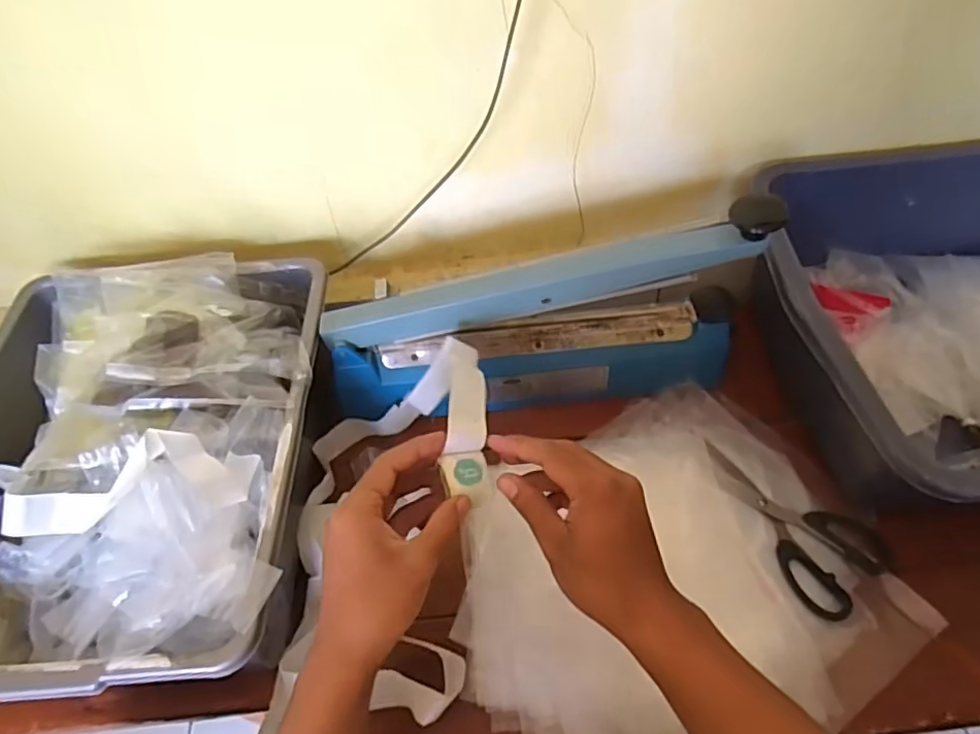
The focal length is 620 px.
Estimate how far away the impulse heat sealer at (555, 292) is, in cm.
57.3
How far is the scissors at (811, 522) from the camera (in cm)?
55.5
